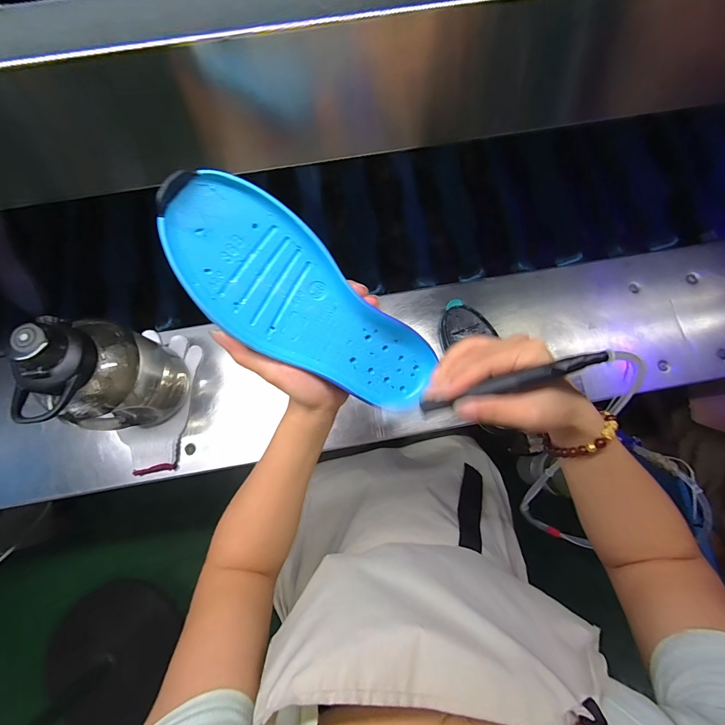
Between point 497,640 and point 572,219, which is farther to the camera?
point 572,219

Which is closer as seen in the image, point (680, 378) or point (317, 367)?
point (317, 367)

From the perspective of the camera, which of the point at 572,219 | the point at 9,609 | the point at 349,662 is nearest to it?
the point at 349,662

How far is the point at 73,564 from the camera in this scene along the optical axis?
0.976m

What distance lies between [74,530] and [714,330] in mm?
1606

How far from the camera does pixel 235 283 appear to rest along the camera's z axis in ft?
0.800

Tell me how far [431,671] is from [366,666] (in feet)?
0.120

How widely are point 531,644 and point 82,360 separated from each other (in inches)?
18.65

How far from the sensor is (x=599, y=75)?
3.372 ft

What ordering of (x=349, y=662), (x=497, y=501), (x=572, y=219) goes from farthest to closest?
(x=572, y=219), (x=497, y=501), (x=349, y=662)

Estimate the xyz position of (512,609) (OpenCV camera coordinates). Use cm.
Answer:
(10.6, 17.4, 24.6)

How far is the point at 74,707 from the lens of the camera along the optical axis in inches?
34.93

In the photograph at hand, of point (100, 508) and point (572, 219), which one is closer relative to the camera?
point (572, 219)

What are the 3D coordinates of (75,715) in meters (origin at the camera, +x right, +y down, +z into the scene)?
(-0.724, 0.890, 0.880)

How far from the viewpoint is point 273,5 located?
7.48 inches

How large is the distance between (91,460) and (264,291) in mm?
484

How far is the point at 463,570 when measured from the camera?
28.9 centimetres

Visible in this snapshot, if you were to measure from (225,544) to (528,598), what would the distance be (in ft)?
0.837

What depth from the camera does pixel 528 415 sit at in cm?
24.6

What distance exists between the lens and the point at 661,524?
0.973 ft

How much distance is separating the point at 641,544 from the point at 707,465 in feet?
2.069

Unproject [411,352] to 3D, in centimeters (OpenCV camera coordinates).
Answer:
(4.5, -0.9, 32.4)

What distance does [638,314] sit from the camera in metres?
0.624
